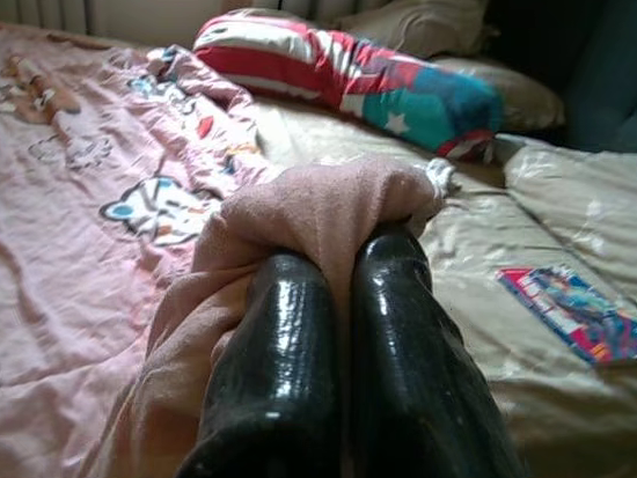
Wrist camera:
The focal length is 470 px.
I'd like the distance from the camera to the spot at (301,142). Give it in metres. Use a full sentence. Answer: The spot at (301,142) has a depth from the camera of 1.082 metres.
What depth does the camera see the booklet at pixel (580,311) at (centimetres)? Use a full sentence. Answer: The range from the camera to the booklet at pixel (580,311) is 72.4 centimetres.
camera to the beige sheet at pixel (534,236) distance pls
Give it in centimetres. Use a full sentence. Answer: From the viewpoint of this photo, the beige sheet at pixel (534,236) is 93.2 centimetres away.
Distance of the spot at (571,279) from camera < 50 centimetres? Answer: no
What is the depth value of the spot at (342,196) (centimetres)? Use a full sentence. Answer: Along the camera's viewing axis, the spot at (342,196) is 8.9 centimetres out.
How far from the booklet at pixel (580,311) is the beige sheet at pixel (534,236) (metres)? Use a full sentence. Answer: The distance from the beige sheet at pixel (534,236) to the booklet at pixel (580,311) is 0.240 metres.
